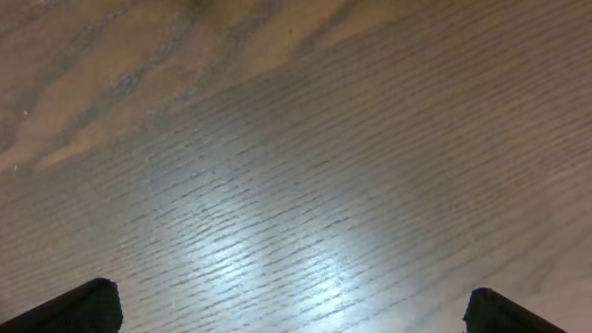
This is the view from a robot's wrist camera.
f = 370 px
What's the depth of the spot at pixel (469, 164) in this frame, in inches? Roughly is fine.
8 in.

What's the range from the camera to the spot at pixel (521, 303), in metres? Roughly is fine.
0.22 m.

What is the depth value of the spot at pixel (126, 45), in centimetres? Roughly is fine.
17 cm.

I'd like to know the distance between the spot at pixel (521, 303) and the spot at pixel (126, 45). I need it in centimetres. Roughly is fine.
26 cm.

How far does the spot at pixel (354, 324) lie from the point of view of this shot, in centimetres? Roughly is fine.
23 cm.

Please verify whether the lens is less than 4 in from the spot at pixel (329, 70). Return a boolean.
False

